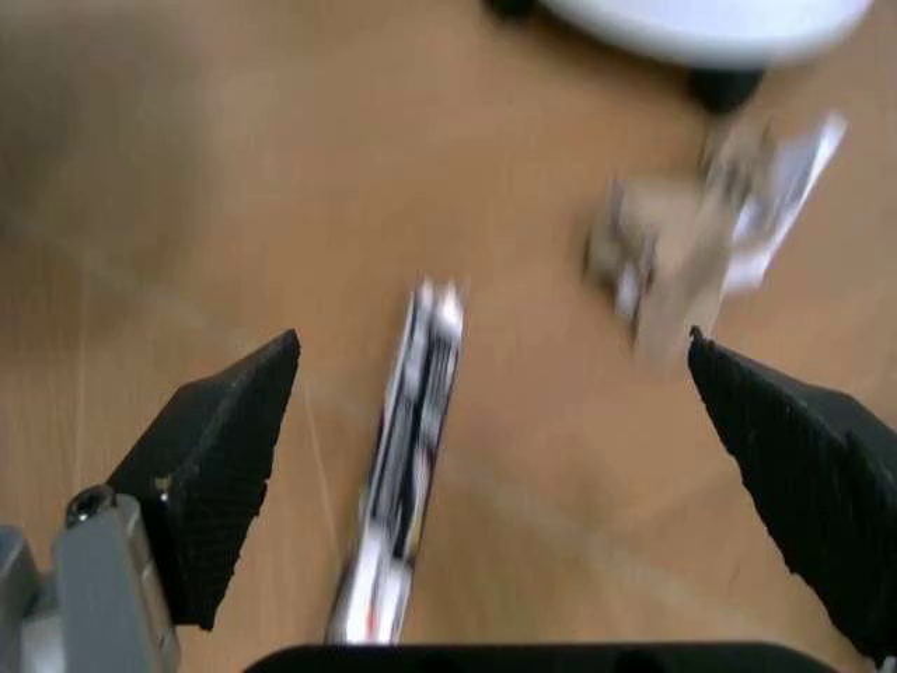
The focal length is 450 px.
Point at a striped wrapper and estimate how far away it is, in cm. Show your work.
Location: (407, 478)
Edges: (372, 458), (434, 473)
Apparent size = √((434 − 372)² + (473 − 458)²) = 64 px
Actual size ≈ 3.7 cm
Distance from the camera = focal length × actual size ÷ apparent size = 450 × 3.7 ÷ 64 = 26.0 cm
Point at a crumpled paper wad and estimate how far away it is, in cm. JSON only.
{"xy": [687, 239], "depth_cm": 30.6}
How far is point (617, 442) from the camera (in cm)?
28.2
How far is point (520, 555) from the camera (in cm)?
25.5
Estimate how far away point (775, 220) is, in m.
0.31
